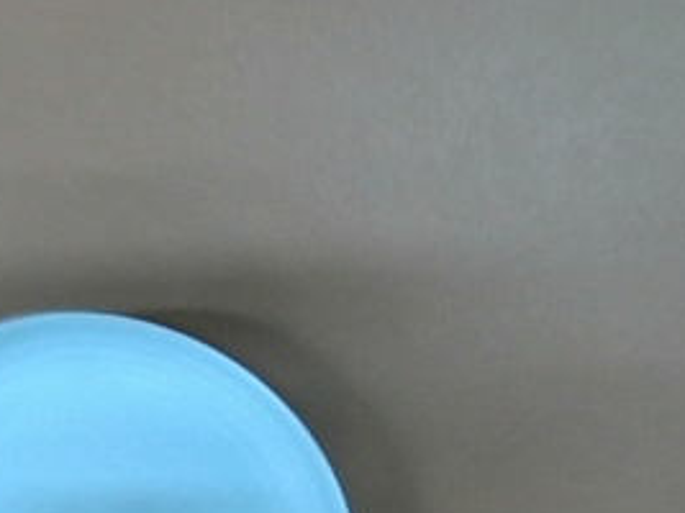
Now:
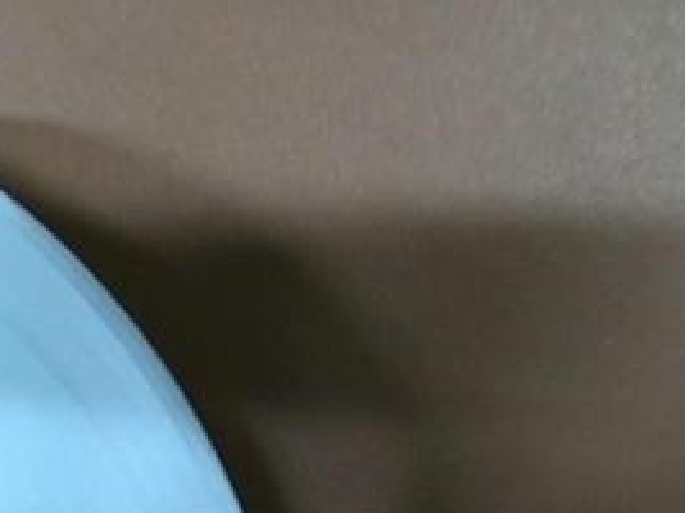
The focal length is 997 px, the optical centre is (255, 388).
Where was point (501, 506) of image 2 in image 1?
[423, 446]
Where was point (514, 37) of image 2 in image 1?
[404, 256]
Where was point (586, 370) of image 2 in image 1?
[450, 385]
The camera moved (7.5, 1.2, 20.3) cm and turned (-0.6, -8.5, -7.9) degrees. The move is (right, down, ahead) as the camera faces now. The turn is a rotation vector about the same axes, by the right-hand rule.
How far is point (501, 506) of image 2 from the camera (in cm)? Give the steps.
Match in image 1: (423, 446)
Lens distortion: small
With the camera's turn undone = (423, 446) rotated by (0.6, 8.5, 7.9) degrees = (570, 471)
Shift in x = 570 - 501 = 69 px
Pixels from centre = 570 - 255 = 315 px
Depth = (focal length * move right - pixels from centre * move ahead) / shift = (997 * 7.5 - 315 * 20.3) / 69 = (7477.5 - 6394.5) / 69 = 1083 / 69 = 15.7 cm
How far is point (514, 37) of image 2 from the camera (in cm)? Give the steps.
Match in image 1: (404, 256)
Lens distortion: small
With the camera's turn undone = (404, 256) rotated by (0.6, 8.5, 7.9) degrees = (578, 273)
Shift in y = 273 - 37 = 236 px
Pixels from centre = 273 - 388 = -115 px
Depth = (focal length * move down - pixels from centre * move ahead) / shift = (997 * 1.2 - (-115) * 20.3) / 236 = (1196.4 - (-2334.5)) / 236 = 3530.9 / 236 = 15.0 cm
